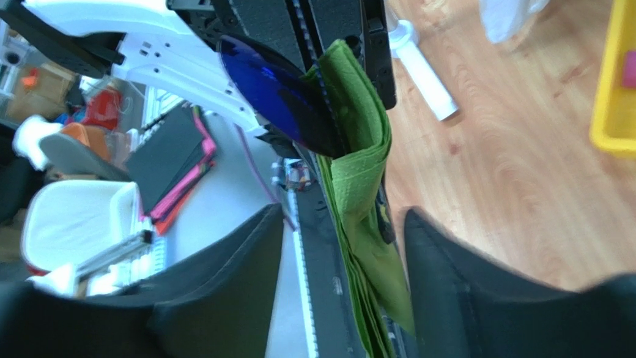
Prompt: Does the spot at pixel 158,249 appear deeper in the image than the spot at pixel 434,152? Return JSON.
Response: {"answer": true}

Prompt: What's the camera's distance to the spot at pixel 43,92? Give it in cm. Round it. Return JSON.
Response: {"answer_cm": 344}

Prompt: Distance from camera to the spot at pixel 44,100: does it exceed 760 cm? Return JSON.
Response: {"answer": false}

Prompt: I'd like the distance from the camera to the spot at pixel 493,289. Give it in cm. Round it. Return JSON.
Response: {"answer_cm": 7}

